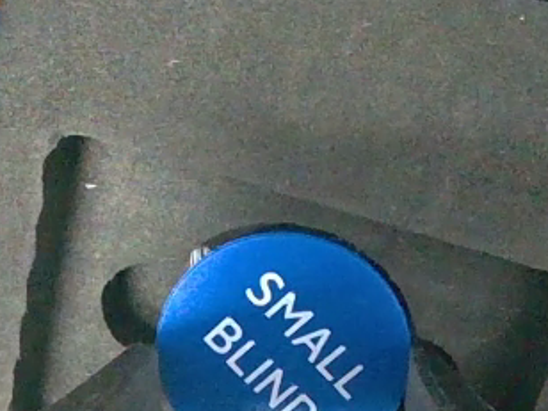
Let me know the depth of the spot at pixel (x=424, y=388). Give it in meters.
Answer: About 0.11m.
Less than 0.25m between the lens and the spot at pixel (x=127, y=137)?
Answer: yep
